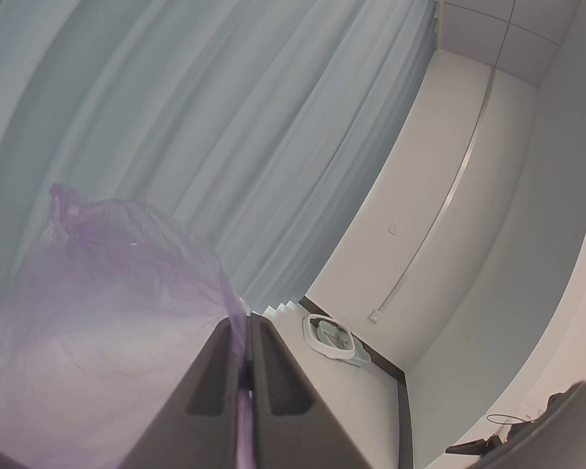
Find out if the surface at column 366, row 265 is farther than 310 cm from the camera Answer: No
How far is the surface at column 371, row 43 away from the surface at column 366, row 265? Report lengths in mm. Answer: 1579 mm
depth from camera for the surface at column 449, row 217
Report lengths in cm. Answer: 182.0 cm
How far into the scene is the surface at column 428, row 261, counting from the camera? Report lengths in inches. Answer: 73.0 in
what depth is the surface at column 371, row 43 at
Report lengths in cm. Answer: 83.1 cm
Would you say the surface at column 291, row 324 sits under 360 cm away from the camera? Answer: Yes
